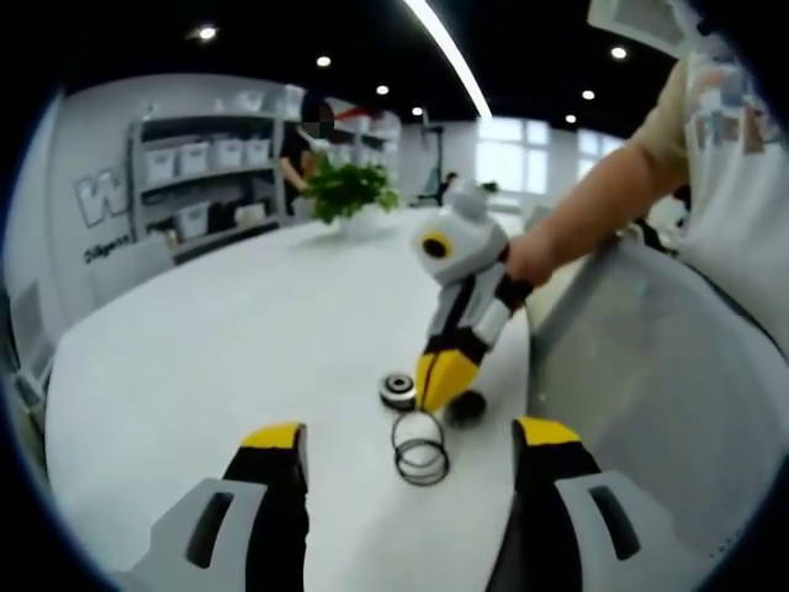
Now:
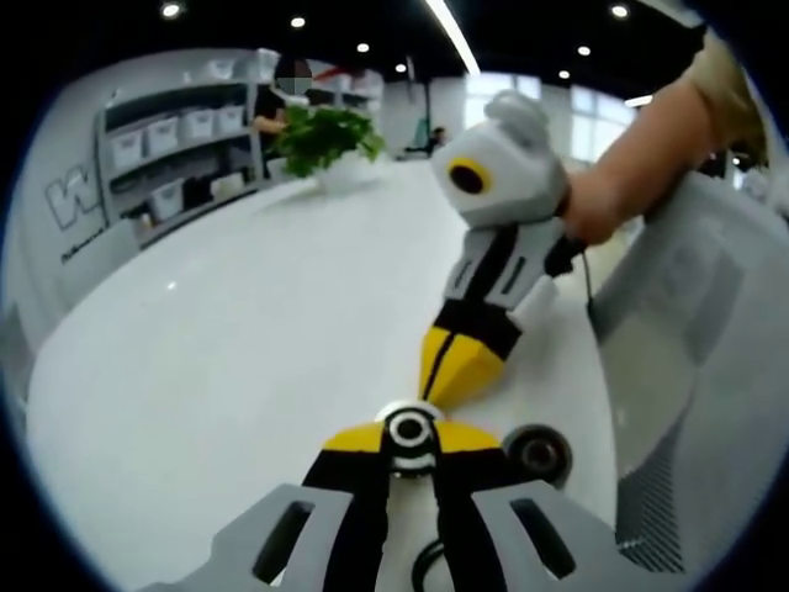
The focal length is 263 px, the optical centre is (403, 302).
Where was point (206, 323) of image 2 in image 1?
[264, 330]
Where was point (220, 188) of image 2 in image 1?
[243, 216]
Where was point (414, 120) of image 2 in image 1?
[427, 168]
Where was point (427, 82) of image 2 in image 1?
[440, 131]
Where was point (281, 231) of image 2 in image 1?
[313, 269]
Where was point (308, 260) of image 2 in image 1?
[338, 295]
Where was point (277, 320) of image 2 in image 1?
[320, 332]
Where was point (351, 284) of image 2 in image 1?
[370, 313]
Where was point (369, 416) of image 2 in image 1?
[378, 382]
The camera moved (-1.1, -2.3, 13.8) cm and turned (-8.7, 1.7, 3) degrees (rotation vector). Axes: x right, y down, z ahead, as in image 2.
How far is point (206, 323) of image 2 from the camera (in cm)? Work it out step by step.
In image 1: (264, 330)
Lens distortion: too large to triangulate
Depth by eye ≈ 22.9 cm
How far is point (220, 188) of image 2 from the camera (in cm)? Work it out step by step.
In image 1: (243, 216)
Lens distortion: too large to triangulate
Depth by eye ≈ 171.0 cm
